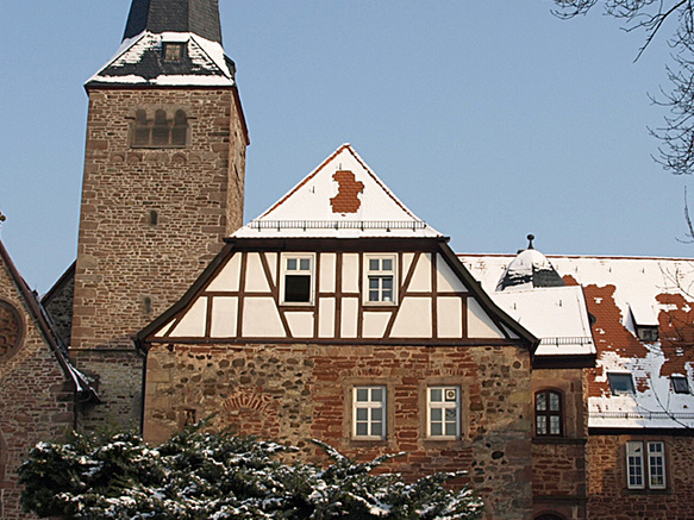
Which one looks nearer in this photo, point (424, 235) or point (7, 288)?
point (424, 235)

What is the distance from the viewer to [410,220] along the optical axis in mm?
25039

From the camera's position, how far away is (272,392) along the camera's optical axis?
79.8 feet

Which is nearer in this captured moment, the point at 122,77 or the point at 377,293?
the point at 377,293

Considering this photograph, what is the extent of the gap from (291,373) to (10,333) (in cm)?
769

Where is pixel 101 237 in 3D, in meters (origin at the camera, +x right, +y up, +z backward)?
(-5.79, 0.53, -32.38)

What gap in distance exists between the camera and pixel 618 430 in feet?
98.4

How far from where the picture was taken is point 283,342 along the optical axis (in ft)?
80.5

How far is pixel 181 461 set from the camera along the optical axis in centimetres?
1626

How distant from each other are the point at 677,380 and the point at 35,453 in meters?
18.9

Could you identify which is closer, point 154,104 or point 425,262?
point 425,262

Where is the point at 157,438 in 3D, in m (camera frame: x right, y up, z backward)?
(-3.32, -3.15, -23.96)

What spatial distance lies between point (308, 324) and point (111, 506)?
954 cm

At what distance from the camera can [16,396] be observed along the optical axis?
94.1 ft

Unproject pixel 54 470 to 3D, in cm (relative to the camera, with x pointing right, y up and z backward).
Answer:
(-341, -247, -1599)

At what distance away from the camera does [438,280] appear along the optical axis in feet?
81.2

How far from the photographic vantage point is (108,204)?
3265 cm

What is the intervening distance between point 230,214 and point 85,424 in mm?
6819

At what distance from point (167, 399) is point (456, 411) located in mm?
5203

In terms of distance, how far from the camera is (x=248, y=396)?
24.3 metres

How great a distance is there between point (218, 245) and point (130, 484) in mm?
17114
